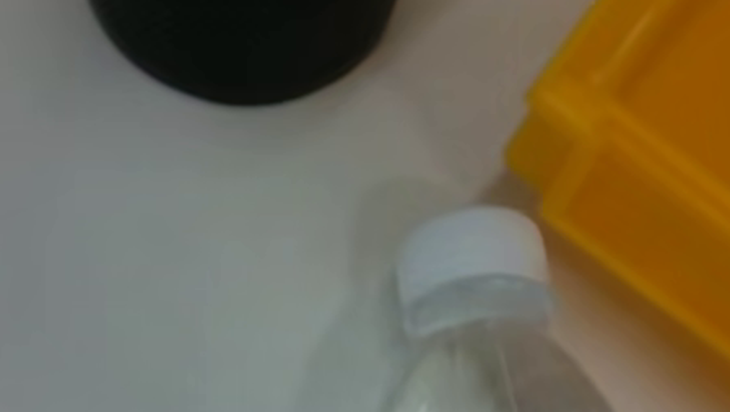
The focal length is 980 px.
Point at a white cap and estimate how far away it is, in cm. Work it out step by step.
Pixel: (480, 241)
Edge pixels: (399, 278), (545, 255)
Span in the image = √((545 - 399)² + (278 - 255)²) = 148 px
True span ≈ 3.1 cm
Distance from the camera = focal length × true span / span in the image = 980 × 3.1 / 148 = 20.5 cm
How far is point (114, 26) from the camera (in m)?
0.23
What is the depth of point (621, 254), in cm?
20.4
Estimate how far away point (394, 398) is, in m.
0.22
